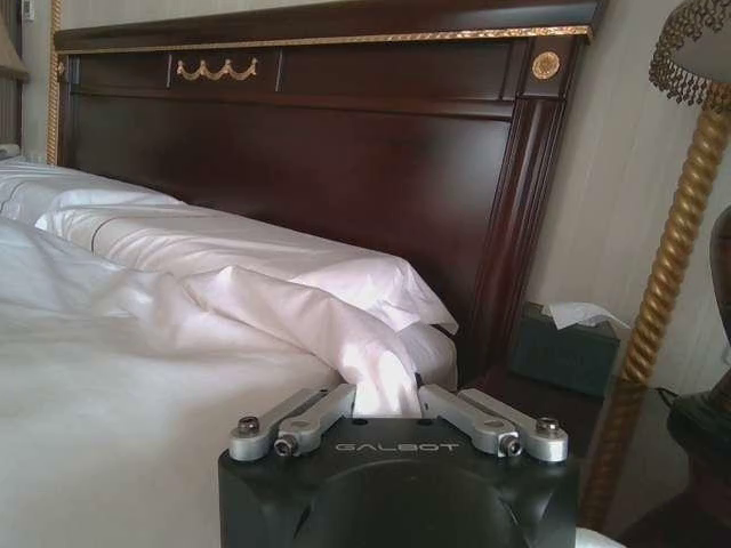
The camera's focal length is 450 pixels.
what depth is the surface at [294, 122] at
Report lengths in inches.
That's 43.5 in.
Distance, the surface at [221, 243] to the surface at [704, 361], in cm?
Close to 79.9 cm.
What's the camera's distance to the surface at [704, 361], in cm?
Close to 70.7 cm.
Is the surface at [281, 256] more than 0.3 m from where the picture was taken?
yes
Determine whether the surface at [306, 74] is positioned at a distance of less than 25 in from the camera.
no
